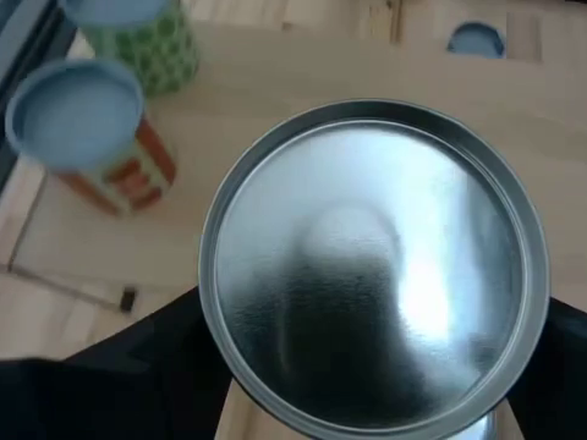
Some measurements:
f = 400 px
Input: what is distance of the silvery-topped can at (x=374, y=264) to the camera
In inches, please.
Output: 3.0 in
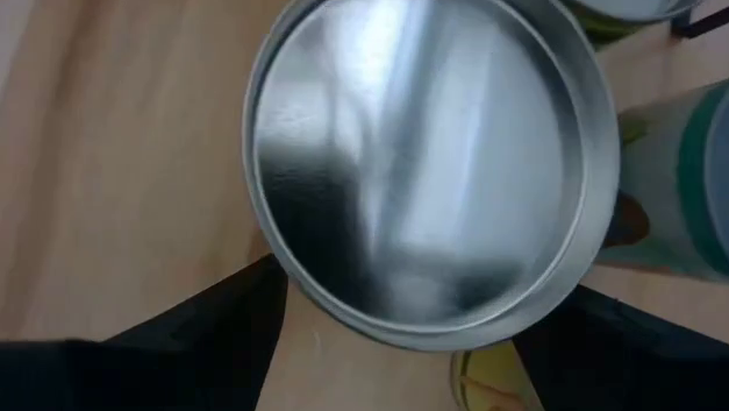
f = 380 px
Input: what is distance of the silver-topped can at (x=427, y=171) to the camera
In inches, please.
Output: 3.1 in
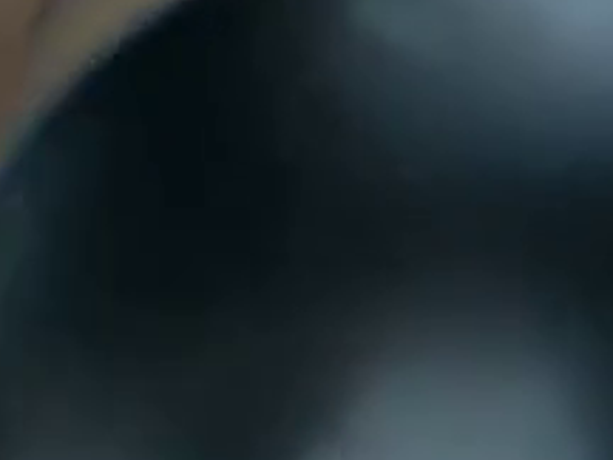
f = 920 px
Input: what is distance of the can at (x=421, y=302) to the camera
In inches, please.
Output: 2.9 in
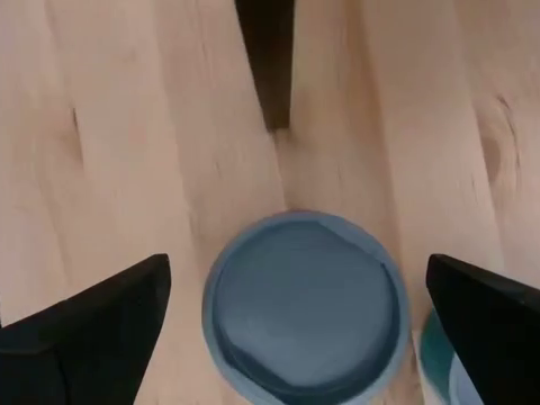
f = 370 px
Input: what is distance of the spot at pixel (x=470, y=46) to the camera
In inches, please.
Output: 6.4 in
